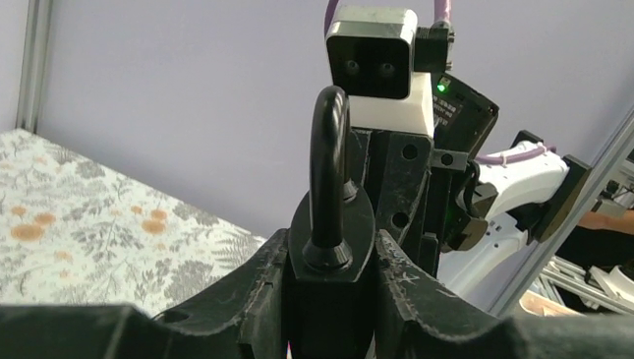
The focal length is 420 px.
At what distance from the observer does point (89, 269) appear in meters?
0.61

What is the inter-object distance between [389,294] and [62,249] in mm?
671

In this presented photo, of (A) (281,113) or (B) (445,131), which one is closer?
(B) (445,131)

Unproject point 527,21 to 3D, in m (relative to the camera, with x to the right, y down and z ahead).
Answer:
(0.337, -0.253, 0.659)

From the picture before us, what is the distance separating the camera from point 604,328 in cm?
3.2

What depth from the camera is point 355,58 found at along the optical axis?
0.21 m

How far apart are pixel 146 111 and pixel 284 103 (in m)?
0.28

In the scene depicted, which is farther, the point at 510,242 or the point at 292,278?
the point at 510,242

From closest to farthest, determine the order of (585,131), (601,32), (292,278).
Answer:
1. (292,278)
2. (601,32)
3. (585,131)

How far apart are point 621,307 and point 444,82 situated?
4.240ft

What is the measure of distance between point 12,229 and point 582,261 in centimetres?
148.2

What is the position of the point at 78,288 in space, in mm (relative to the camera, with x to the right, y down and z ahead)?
(-322, 147, 580)

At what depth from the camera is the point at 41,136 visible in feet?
2.94

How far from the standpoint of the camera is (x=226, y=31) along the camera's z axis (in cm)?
76.1

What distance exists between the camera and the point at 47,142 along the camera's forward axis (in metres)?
0.86

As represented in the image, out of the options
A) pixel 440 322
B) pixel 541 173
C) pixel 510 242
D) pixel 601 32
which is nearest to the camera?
pixel 440 322

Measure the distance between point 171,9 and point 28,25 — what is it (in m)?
0.27

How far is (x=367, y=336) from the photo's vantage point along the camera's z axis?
11.8 cm

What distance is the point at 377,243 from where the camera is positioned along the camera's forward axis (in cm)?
12.3

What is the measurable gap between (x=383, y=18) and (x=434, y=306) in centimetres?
16.1

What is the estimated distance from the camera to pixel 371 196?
200 mm

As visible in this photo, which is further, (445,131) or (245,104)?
(245,104)

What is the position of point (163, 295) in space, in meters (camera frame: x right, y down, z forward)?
(-0.223, 0.169, 0.623)
